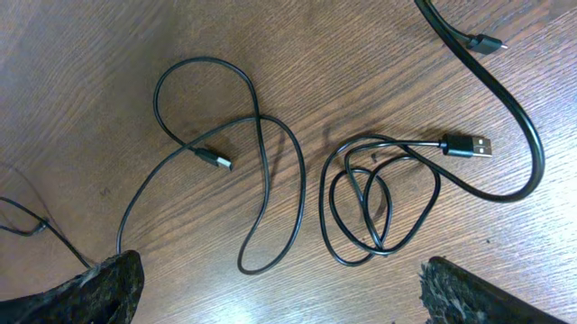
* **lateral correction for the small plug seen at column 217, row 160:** left
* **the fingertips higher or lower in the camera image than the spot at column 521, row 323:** higher
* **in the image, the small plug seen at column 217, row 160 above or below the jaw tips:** above
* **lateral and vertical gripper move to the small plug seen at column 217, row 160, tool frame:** left 6 cm, then down 3 cm
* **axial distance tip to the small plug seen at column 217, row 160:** 16 cm
